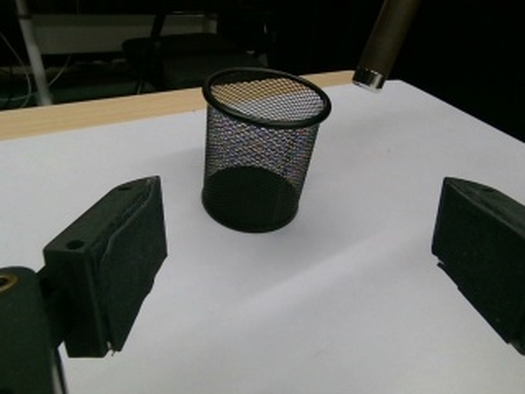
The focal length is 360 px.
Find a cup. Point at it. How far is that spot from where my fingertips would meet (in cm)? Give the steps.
Where the fingertips would meet: at (309, 203), depth ≈ 11.2 cm
Cup: at (268, 109), depth ≈ 29.2 cm
Ahead = object depth − fingertip depth = 29.2 − 11.2 = 18.0 cm
Right of the fingertips ≈ -1.7 cm
Down from the fingertips ≈ -7.4 cm
Total distance = √(ahead² + right² + down²) = √(18.0² + (-1.7)² + (-7.4)²) = 19.5 cm
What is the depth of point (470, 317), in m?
0.250
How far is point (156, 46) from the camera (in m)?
0.942
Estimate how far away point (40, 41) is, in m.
1.364
